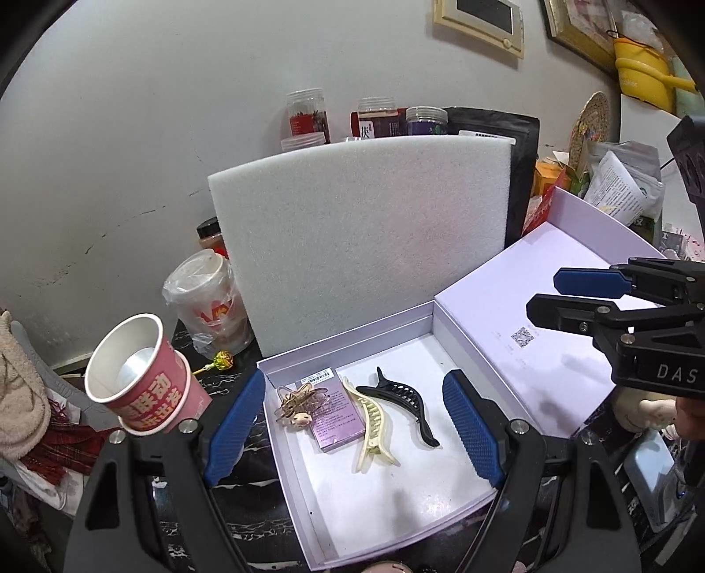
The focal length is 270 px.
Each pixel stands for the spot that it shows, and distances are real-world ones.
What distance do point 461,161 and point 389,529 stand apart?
0.371m

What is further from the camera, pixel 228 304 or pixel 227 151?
pixel 227 151

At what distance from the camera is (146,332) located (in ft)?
0.571

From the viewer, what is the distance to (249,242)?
276 mm

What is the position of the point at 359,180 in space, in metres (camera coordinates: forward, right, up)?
(0.250, 0.008, 0.117)

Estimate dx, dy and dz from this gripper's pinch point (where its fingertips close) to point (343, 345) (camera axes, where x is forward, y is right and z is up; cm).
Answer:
(17.4, -0.8, -1.9)

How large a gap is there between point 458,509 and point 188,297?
370mm

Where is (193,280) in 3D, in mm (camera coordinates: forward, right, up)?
(282, -188, 21)

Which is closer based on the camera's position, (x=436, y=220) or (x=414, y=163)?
(x=414, y=163)

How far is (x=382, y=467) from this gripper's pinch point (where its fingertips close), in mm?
164

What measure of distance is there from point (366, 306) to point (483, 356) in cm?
14.9

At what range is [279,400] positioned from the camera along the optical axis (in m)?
0.296

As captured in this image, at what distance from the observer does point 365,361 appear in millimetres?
326

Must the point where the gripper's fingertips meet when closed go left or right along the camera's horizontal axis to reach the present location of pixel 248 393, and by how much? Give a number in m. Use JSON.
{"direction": "left", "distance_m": 0.038}

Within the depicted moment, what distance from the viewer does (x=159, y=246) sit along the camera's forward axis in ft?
1.409

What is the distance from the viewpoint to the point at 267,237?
275 mm

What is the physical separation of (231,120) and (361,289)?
0.351m

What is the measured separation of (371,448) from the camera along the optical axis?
23.2 cm

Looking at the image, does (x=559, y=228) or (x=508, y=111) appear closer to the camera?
(x=559, y=228)

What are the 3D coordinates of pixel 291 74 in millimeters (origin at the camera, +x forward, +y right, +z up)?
(317, -96, 361)

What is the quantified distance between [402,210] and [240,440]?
25.6cm

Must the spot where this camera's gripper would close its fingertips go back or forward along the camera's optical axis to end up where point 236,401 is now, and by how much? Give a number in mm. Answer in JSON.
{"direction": "back", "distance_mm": 47}

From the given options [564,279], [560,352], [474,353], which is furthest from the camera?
[474,353]

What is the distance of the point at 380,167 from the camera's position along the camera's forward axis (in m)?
0.244

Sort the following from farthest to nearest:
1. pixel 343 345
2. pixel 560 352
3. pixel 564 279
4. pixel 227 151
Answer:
pixel 227 151, pixel 343 345, pixel 560 352, pixel 564 279

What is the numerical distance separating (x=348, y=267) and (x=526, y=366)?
21.6 cm

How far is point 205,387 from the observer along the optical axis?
320mm
